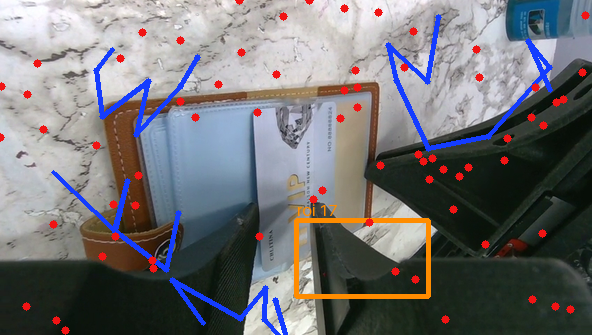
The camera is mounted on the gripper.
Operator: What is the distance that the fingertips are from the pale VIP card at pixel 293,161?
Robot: About 27 millimetres.
